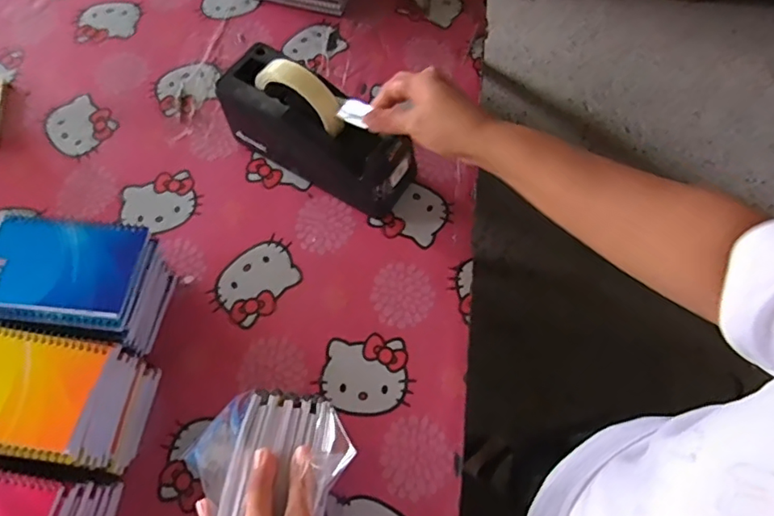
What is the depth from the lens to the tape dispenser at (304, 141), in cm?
55.6
